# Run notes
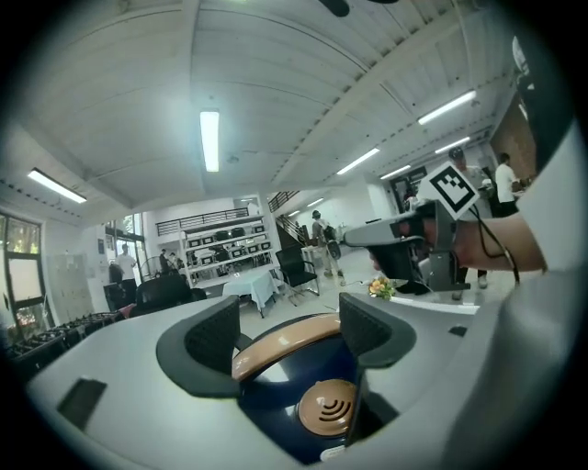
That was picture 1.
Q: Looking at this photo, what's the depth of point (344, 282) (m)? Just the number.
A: 2.65
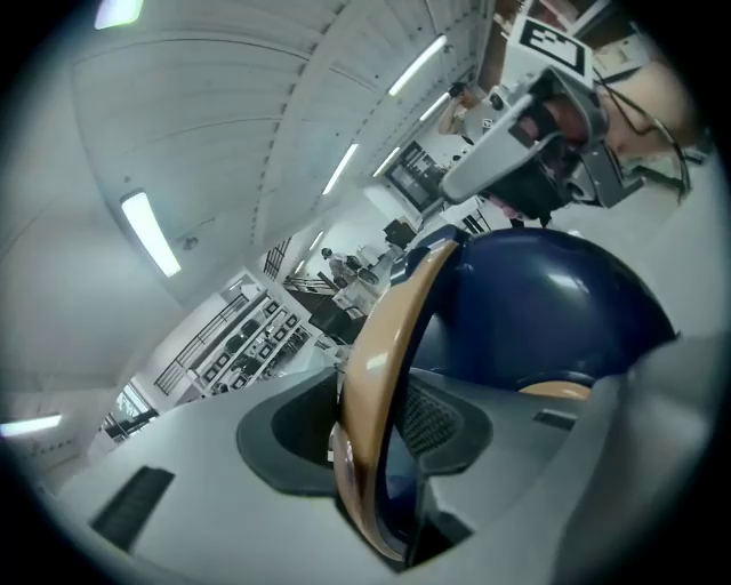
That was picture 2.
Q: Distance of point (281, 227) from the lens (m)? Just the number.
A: 3.79
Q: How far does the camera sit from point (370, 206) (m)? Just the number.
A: 4.85
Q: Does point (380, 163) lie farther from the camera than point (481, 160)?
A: Yes.
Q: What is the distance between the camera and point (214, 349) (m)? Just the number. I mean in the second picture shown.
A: 2.15
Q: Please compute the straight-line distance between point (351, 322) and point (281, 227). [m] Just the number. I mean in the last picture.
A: 2.93
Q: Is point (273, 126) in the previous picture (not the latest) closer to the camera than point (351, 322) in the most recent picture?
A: Yes.
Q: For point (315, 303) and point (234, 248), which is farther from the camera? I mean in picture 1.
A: point (234, 248)
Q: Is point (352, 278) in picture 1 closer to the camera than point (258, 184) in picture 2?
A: No.
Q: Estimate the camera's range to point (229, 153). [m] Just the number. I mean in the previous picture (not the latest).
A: 2.15
